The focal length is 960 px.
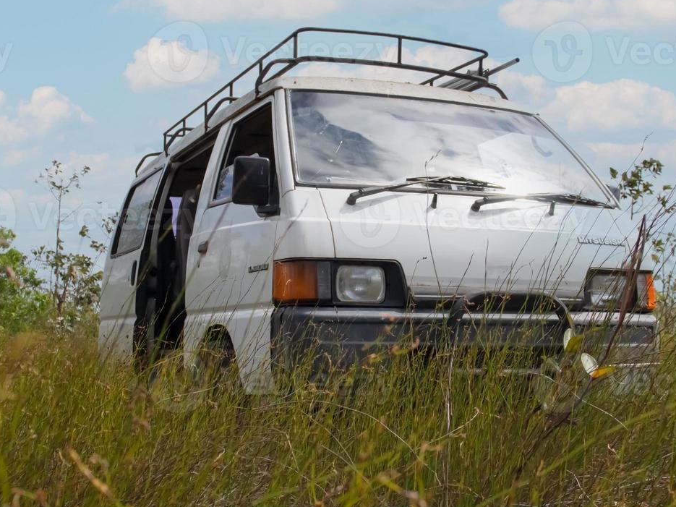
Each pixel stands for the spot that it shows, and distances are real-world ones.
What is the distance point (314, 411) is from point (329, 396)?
1.24 ft

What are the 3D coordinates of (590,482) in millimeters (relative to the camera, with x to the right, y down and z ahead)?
(735, 665, 2825)

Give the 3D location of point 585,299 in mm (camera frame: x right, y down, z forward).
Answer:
(1120, 206, 4379)

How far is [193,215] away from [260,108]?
142 centimetres

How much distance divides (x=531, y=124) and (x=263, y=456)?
10.4 ft

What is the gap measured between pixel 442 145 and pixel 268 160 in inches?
39.9

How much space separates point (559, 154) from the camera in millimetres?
5331

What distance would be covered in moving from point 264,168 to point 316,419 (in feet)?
4.29

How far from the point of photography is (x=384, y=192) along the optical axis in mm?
4441

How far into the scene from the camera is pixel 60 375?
368 cm

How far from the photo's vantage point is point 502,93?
20.0 ft

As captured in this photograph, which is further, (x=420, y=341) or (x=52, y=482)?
(x=420, y=341)

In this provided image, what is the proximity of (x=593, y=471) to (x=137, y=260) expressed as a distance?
414 cm

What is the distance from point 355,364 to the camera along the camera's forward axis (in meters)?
3.25

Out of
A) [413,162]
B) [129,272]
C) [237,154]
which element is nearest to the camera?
[413,162]

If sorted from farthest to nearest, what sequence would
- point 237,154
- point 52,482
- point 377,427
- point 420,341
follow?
point 237,154, point 420,341, point 377,427, point 52,482

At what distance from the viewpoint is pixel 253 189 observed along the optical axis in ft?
13.9

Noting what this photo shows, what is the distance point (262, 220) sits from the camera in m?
4.51

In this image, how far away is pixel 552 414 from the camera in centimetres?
268

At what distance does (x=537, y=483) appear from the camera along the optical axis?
2.39 m

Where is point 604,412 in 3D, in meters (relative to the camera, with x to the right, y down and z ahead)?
(0.77, 0.46, 2.81)

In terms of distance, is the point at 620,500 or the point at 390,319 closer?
the point at 620,500

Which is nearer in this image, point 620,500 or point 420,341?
point 620,500
